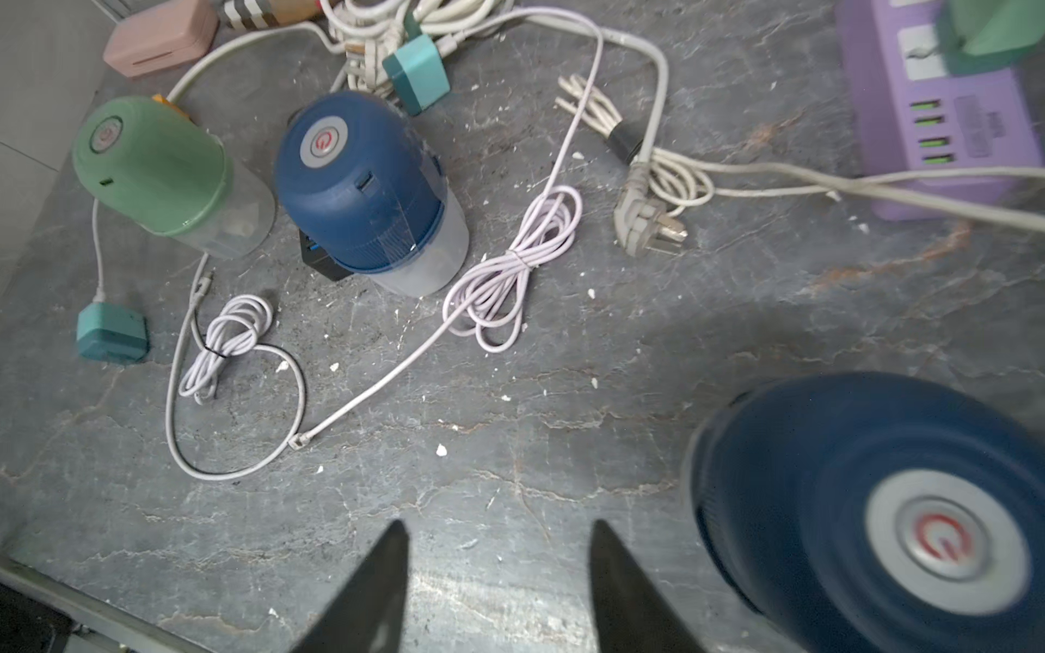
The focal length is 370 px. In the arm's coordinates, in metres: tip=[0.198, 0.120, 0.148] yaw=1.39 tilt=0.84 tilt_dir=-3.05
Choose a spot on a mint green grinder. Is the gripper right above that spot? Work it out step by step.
Mint green grinder: pixel (150, 168)
Going straight down, the gripper lands at: (571, 496)
Gap right in the picture ≈ -0.267 m
Gap up in the picture ≈ 0.195 m
Picture right, in the arm's axes = (cos(yaw), sin(yaw)) = (cos(1.39), sin(1.39)) = (0.180, 0.984)
Picture up, in the arm's axes = (-sin(yaw), cos(yaw)) = (-0.984, 0.180)
Move = gap right × picture right + gap up × picture up = -0.267 × (0.180, 0.984) + 0.195 × (-0.984, 0.180) = (-0.240, -0.228) m
Target = tip + move = (0.198, 0.120) + (-0.240, -0.228) = (-0.042, -0.108) m
Distance to move = √((-0.240)² + (-0.228)²) = 0.331 m
Lined up (within 0.02 m)? 0.331 ≥ 0.02, so no
